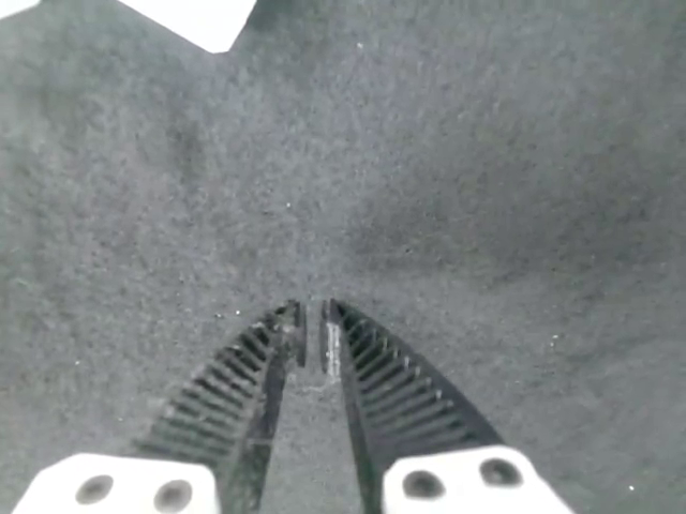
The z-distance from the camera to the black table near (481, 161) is 12.0 cm.
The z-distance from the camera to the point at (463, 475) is 7.5 cm.
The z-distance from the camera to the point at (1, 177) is 12.6 cm.
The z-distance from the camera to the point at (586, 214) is 12.6 cm.
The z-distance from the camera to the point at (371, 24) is 10.6 cm.
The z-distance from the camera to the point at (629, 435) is 16.5 cm.
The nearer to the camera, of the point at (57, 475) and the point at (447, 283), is the point at (57, 475).
